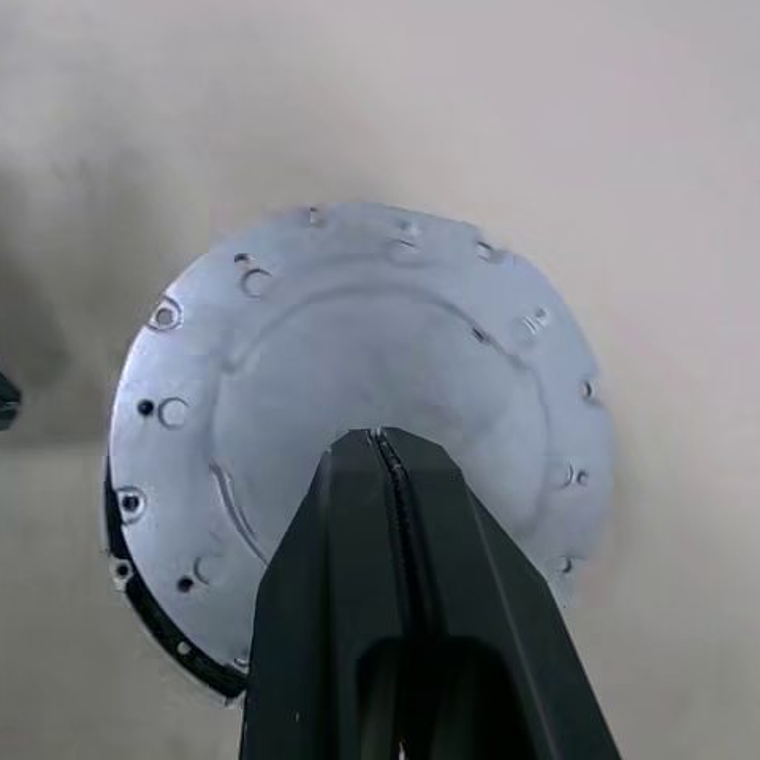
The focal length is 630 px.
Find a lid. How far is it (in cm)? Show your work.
Position in the image: (358, 412)
Edges: (109, 477), (596, 367)
Apparent size = sqrt((596 - 109)^2 + (477 - 367)^2) = 499 px
Physical size ≈ 8.6 cm
Distance from the camera = focal length * physical size / apparent size = 630 * 8.6 / 499 = 10.9 cm
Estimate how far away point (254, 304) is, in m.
0.11
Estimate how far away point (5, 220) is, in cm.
18.0
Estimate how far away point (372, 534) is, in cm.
6.7
